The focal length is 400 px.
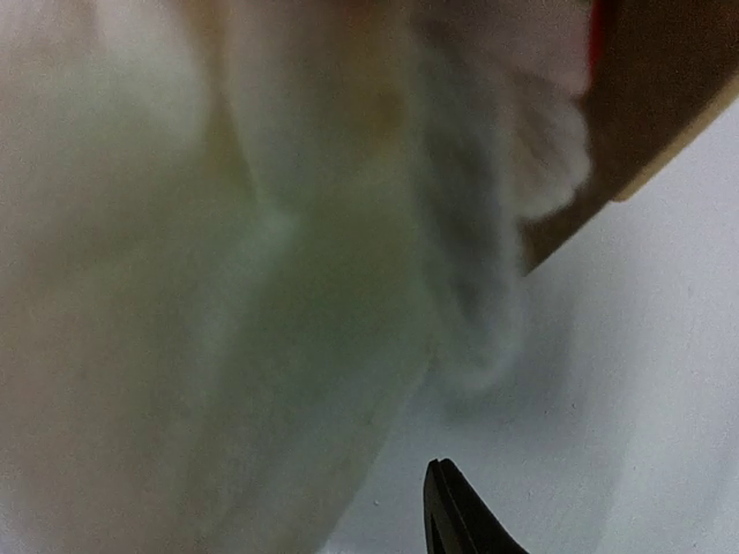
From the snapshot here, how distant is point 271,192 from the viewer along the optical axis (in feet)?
0.422

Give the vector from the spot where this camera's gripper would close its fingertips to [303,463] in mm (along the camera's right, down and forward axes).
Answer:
(-17, 4, 18)

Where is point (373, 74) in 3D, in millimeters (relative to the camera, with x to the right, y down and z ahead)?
(4, -72, 129)

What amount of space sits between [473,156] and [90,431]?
0.561 ft

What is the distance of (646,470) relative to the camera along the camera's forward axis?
93mm

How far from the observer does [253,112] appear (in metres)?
0.134

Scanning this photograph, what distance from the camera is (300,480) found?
0.110 meters

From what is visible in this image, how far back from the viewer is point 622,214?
0.110 meters

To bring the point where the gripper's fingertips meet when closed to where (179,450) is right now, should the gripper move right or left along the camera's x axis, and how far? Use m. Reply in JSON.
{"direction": "left", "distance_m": 0.061}

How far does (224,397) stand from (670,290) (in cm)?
14.9

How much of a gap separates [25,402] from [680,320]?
0.837 feet

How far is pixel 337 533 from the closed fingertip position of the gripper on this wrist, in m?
0.030

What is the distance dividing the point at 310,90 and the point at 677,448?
17.7 centimetres

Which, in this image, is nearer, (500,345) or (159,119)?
(500,345)

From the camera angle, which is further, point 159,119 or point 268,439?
point 159,119

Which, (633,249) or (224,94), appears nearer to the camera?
(633,249)

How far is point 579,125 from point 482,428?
104mm

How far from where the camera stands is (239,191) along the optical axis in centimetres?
13.0

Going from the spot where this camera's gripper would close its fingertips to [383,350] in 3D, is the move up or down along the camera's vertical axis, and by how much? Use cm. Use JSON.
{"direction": "up", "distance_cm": 3.1}

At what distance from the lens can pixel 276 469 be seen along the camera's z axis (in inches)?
4.41

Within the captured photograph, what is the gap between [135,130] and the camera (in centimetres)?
13.9

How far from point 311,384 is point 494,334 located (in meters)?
0.056

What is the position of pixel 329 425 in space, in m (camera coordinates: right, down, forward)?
(-0.009, 0.044, 0.112)

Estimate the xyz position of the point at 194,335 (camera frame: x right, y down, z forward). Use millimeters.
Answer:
(-55, 19, 123)

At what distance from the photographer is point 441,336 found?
0.369ft
